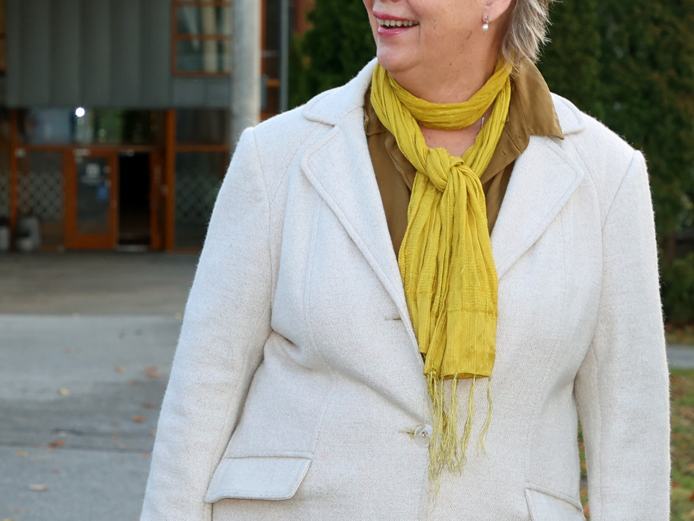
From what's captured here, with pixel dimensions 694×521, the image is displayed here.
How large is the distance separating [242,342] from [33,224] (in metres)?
27.3

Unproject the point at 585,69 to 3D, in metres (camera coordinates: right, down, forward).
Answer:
(2.74, -2.19, 16.62)

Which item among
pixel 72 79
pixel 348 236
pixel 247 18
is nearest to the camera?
pixel 348 236

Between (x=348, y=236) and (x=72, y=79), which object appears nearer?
(x=348, y=236)

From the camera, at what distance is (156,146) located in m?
29.7

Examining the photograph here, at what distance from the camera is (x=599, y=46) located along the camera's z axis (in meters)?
17.0

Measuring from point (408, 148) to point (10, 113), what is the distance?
28.3 meters

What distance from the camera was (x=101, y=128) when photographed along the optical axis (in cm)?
2965

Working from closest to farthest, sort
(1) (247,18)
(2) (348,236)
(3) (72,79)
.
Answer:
(2) (348,236), (1) (247,18), (3) (72,79)

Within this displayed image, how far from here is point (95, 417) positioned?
9165 mm

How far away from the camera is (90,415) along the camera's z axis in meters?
9.22

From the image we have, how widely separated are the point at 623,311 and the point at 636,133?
48.7ft

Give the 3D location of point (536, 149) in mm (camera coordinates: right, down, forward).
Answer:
(332, -195, 2542)

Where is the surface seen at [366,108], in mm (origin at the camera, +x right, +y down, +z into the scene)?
(35, -276, 2622)

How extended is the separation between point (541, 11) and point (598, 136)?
0.25 metres

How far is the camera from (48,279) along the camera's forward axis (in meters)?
23.0

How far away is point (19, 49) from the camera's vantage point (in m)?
28.9

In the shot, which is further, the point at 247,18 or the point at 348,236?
the point at 247,18

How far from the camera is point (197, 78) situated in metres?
28.6

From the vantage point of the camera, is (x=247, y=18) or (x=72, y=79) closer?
(x=247, y=18)

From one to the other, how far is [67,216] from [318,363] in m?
27.8

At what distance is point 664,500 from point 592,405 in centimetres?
20

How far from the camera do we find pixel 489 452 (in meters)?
2.43
